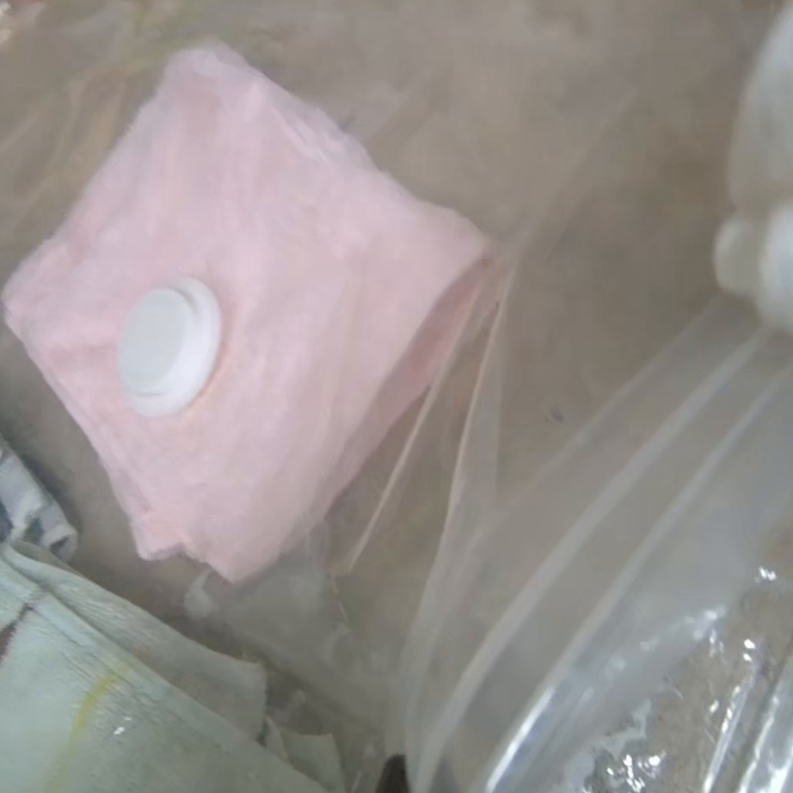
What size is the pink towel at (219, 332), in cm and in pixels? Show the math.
Real size ~ 15.4 cm
Edge pixels: (111, 481), (357, 142)
Apparent size = sqrt((357 - 111)**2 + (481 - 142)**2) = 419 px
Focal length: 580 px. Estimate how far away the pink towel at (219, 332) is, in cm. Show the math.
Distance = focal length * real size / apparent size = 580 * 15.4 / 419 = 21.3 cm
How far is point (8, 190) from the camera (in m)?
0.350
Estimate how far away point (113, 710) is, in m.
0.191
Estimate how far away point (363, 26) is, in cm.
28.7
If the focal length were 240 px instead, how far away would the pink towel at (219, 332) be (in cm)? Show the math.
Distance = focal length * real size / apparent size = 240 * 15.4 / 419 = 8.8 cm
